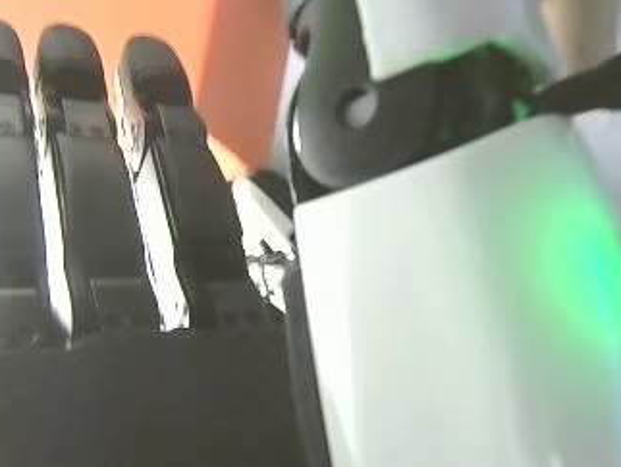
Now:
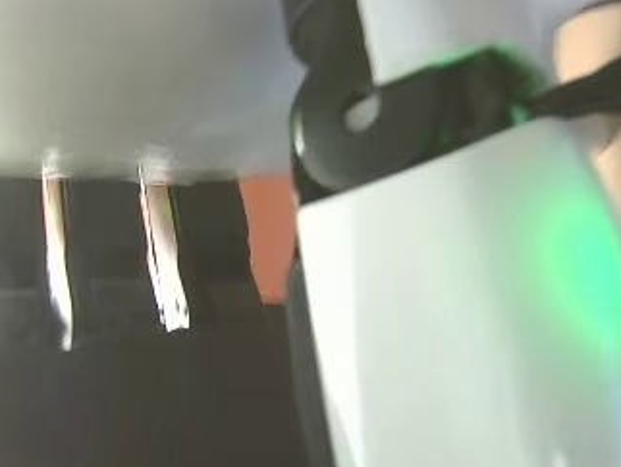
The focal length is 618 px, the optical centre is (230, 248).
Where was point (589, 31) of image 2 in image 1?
out of view
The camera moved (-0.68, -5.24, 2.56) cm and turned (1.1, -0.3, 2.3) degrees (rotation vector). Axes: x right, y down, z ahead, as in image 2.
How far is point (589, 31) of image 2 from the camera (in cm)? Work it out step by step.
In image 1: out of view, so can't triangulate
Depth by eye ≈ 16.8 cm
